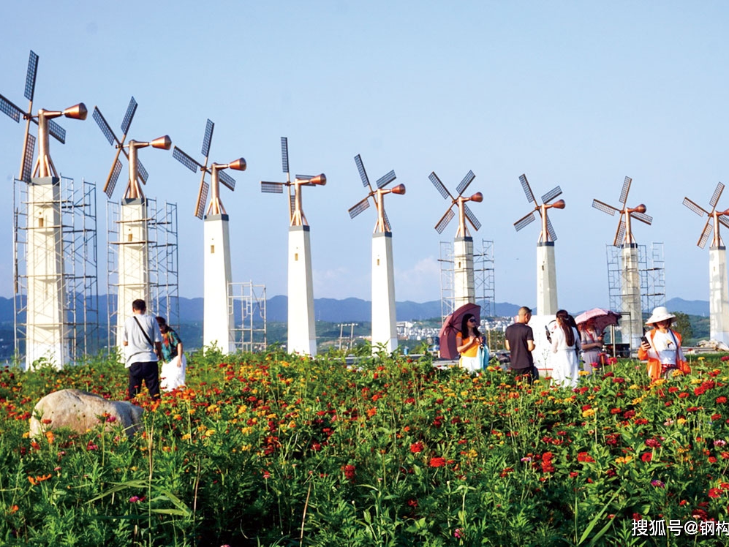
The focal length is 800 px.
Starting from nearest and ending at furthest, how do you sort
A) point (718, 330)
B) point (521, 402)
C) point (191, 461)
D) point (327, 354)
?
point (191, 461) < point (521, 402) < point (327, 354) < point (718, 330)

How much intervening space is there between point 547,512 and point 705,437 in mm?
2218

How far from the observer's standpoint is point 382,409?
751cm

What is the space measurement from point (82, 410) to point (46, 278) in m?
20.6

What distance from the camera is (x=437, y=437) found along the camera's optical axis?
7.03 m

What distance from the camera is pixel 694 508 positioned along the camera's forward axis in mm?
4622

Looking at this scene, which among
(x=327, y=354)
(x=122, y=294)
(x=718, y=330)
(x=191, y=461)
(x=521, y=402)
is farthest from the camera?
(x=718, y=330)

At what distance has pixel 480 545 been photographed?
3926mm

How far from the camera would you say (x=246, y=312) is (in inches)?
1247

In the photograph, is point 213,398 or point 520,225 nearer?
point 213,398

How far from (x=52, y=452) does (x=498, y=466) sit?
289 centimetres

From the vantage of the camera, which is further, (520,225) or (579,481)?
(520,225)

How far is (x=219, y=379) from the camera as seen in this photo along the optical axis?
9.87 meters

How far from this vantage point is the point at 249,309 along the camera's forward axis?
31330 mm

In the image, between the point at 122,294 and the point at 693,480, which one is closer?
the point at 693,480

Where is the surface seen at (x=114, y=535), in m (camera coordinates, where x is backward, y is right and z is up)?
(-3.70, -1.16, -1.21)

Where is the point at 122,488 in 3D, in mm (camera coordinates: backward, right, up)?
(-4100, -1240, -1099)

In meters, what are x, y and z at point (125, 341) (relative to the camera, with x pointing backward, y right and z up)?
(-10.40, -3.11, -0.89)

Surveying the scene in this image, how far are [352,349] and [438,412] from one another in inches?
147

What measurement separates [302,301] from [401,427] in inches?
1002

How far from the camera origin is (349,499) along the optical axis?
4.84m

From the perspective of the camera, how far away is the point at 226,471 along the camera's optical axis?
4.48m

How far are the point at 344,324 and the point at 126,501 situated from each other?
25.7 meters
